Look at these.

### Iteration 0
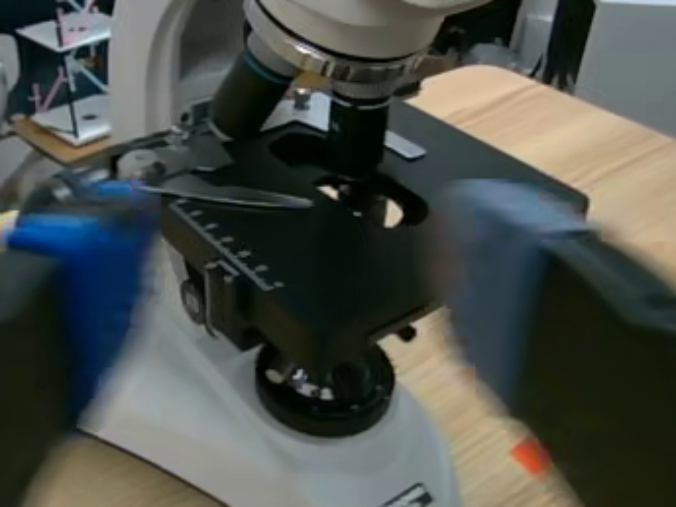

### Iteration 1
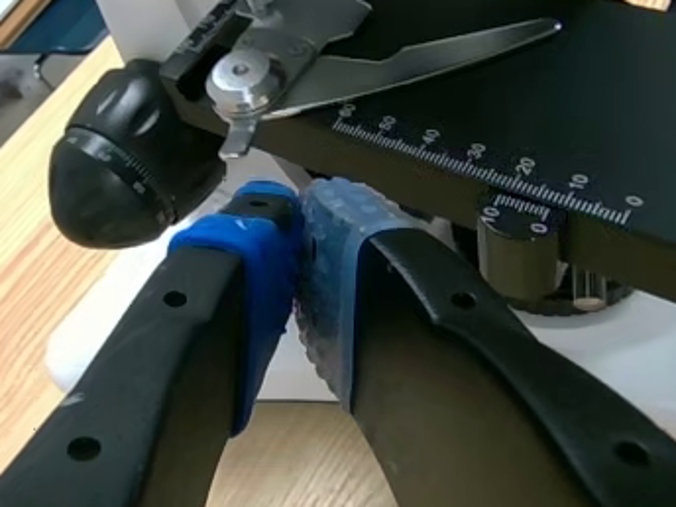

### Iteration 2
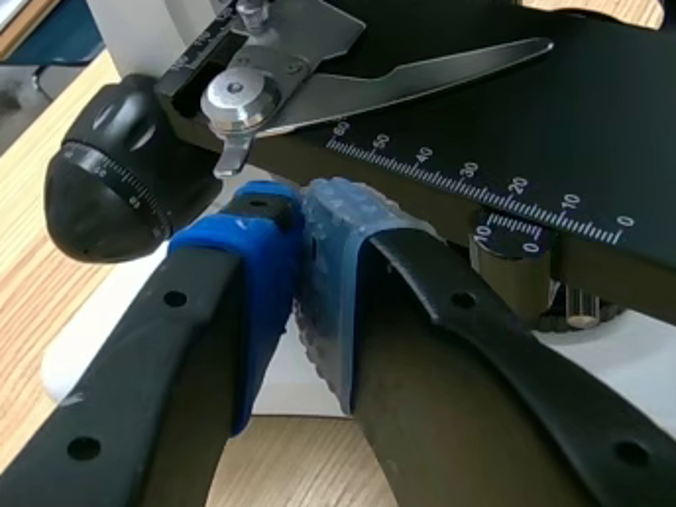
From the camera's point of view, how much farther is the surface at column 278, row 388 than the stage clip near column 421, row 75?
Depth difference is 13.4 cm.

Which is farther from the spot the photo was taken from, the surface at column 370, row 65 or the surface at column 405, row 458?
The more distant is the surface at column 370, row 65.

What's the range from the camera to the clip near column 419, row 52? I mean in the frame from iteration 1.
I'd say 17.0 cm.

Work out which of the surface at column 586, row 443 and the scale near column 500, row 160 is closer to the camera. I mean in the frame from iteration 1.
The surface at column 586, row 443, I think.

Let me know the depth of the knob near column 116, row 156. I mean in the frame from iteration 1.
23.6 cm, roughly.

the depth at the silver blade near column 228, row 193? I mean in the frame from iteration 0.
It's about 28.6 cm away.

